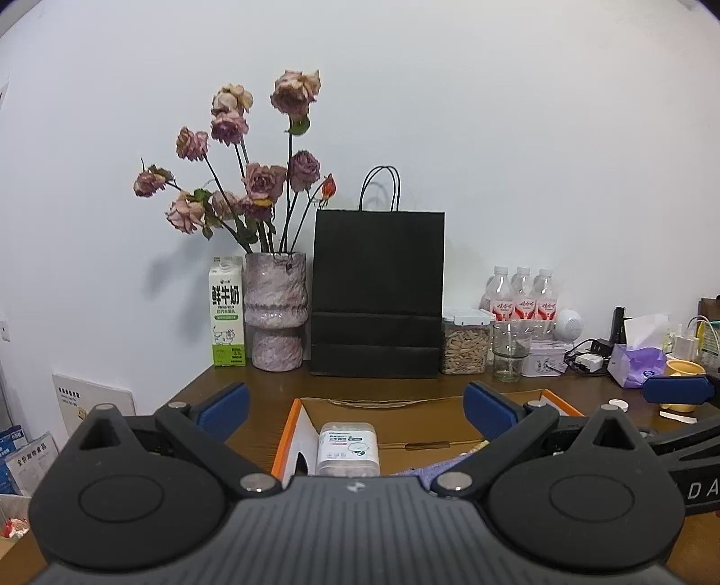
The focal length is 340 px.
- When you look at this photo, can you tell me which of the two, the spot at (298, 96) or the spot at (617, 395), is positioned farther away from the camera that took it?
- The spot at (617, 395)
- Work out how far the spot at (453, 222) is from the camera's viewpoint. (Unit: mm)
- Approximately 727 mm
- checking depth order, the spot at (245, 453) or the spot at (138, 341) nearer the camera?
- The spot at (245, 453)
- How much distance separates the camera from the spot at (113, 126) (mm)?
- Approximately 699 mm
- quick q: the spot at (203, 55) under 1100 mm from the cam? Answer yes or no.
- Yes
- how far is it the spot at (203, 55) to the spot at (113, 126)
(Unit: mm)
- Approximately 342 mm
- So how far is the spot at (298, 96) from the spot at (453, 222) (mm)?
- Approximately 450 mm
